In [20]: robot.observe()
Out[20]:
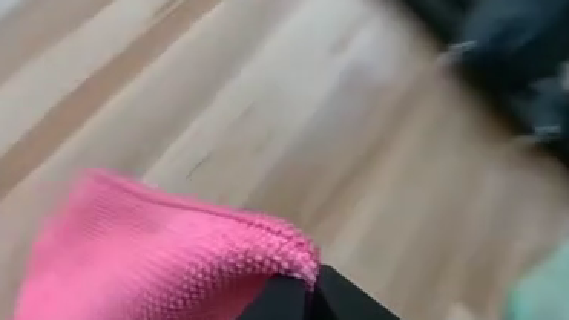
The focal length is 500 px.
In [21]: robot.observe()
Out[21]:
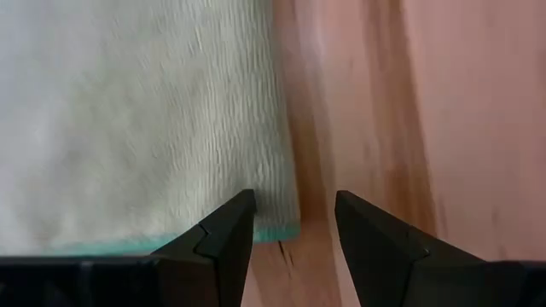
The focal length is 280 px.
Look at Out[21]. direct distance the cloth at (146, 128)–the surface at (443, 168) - 0.128 m
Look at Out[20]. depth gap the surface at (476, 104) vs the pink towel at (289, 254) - 0.310 m
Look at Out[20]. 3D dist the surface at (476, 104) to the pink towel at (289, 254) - 0.352 m
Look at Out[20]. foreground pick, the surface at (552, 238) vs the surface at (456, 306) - the surface at (456, 306)
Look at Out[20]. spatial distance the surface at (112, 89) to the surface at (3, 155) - 0.066 m
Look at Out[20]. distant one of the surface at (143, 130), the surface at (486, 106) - the surface at (486, 106)
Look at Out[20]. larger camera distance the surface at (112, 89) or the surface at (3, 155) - the surface at (112, 89)
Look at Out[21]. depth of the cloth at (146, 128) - 0.122 m
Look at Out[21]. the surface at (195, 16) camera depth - 0.119 m
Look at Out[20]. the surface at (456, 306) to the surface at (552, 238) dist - 0.128 m
